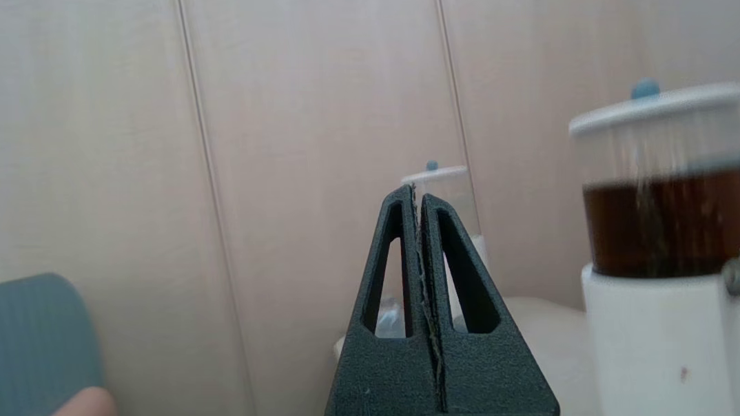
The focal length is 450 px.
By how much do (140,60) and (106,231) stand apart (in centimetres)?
48.1

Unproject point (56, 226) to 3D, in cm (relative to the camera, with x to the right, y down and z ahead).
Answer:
(-83.3, 4.9, 119.2)

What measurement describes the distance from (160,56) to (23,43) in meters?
0.327

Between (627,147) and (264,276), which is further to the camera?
(264,276)

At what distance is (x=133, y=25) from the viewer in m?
1.257

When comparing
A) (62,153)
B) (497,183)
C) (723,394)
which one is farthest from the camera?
(497,183)

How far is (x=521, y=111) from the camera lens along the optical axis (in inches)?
60.67

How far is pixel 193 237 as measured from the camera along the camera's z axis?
1.292m

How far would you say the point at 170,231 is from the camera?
1274mm

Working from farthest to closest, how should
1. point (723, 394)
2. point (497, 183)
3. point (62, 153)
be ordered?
point (497, 183) > point (62, 153) > point (723, 394)

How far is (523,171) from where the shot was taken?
1.543 metres

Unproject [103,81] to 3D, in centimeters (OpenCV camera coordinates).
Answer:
(-72.5, -34.2, 123.2)

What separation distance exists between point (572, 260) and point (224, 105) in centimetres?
126.1

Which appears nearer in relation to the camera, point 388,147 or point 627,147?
point 627,147

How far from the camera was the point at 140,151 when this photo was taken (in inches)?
49.40

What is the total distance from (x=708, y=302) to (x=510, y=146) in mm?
1111

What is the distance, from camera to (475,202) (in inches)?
58.83

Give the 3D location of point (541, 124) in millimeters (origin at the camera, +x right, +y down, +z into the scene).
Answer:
(590, -287, 1556)

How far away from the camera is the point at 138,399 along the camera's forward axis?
1.251m

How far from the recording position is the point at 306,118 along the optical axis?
138.3 cm

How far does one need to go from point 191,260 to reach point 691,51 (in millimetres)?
1757

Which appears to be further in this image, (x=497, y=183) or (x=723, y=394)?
(x=497, y=183)

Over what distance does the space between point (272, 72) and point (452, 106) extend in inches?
22.97
